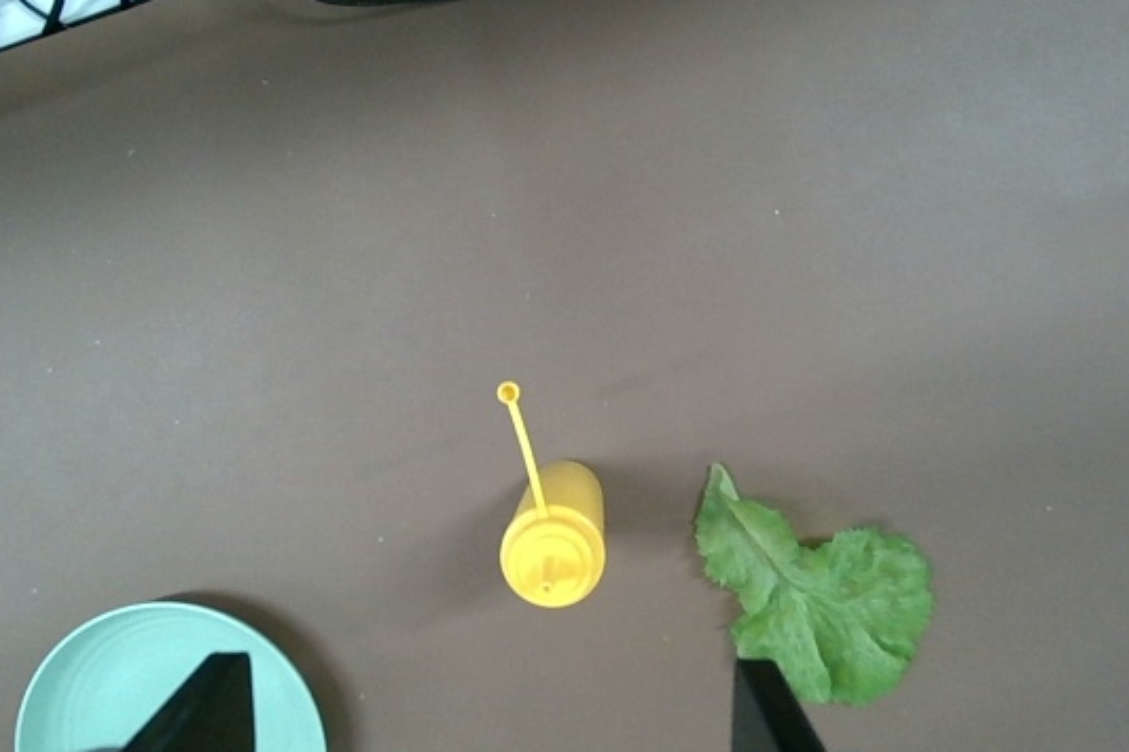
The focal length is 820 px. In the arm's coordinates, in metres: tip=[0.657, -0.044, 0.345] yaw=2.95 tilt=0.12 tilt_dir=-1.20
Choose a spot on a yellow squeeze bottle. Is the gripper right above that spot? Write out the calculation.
Yellow squeeze bottle: at (556, 534)
Where the gripper would land: (558, 498)
Offset right in the picture ≈ 0.000 m
Offset up in the picture ≈ -0.011 m
Picture right, in the arm's axes = (cos(yaw), sin(yaw)) = (cos(2.95), sin(2.95)) = (-0.982, 0.190)
Picture up, in the arm's axes = (-sin(yaw), cos(yaw)) = (-0.190, -0.982)
Move = offset right * picture right + offset up * picture up = 0.000 * (-0.982, 0.190) + (-0.011) * (-0.190, -0.982) = (0.002, 0.011) m
Goal = tip + move = (0.657, -0.044) + (0.002, 0.011) = (0.659, -0.033) m
Distance to move = sqrt(0.002^2 + 0.011^2) = 0.011 m
Lined up (within 0.02 m)? 0.011 < 0.02, so yes
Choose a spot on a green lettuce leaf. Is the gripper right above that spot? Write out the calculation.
Green lettuce leaf: at (837, 609)
Where the gripper would land: (558, 498)
Offset right in the picture ≈ 0.161 m
Offset up in the picture ≈ -0.085 m
Picture right, in the arm's axes = (cos(yaw), sin(yaw)) = (cos(2.95), sin(2.95)) = (-0.982, 0.190)
Picture up, in the arm's axes = (-sin(yaw), cos(yaw)) = (-0.190, -0.982)
Move = offset right * picture right + offset up * picture up = 0.161 * (-0.982, 0.190) + (-0.085) * (-0.190, -0.982) = (-0.142, 0.114) m
Goal = tip + move = (0.657, -0.044) + (-0.142, 0.114) = (0.515, 0.070) m
Distance to move = sqrt((-0.142)^2 + 0.114^2) = 0.182 m
Lined up (within 0.02 m)? 0.182 >= 0.02, so no
